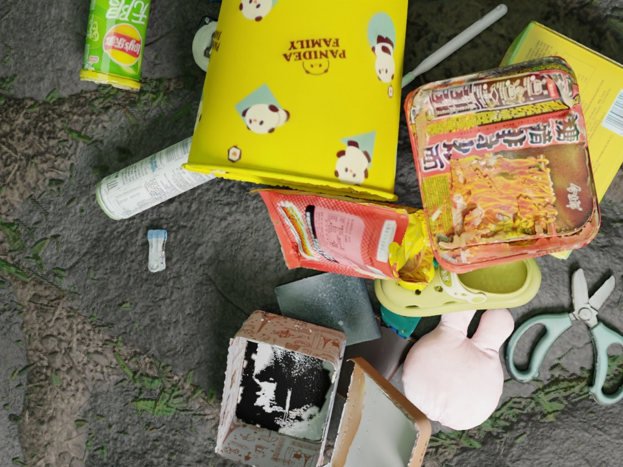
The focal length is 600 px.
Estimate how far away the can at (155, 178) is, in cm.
74.7
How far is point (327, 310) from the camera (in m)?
0.736
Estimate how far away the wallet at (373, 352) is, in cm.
75.3
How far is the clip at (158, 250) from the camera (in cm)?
78.0
